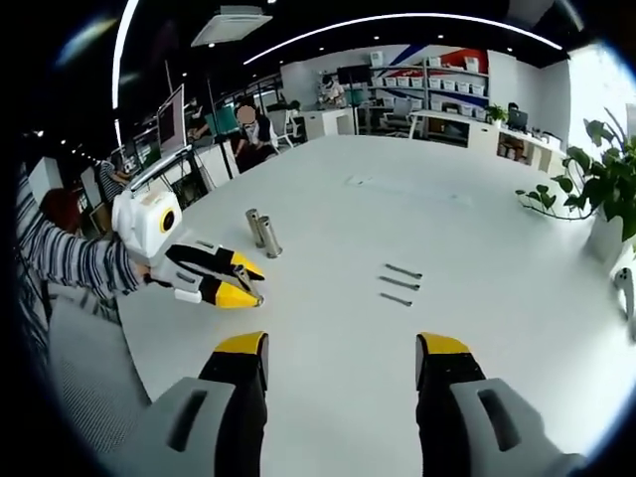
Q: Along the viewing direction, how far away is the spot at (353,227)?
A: 0.358m.
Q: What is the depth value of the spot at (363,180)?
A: 0.508m.
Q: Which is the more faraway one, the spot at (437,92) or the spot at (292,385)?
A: The spot at (437,92).
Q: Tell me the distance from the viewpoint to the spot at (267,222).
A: 0.288m.
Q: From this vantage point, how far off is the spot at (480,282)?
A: 0.228m.
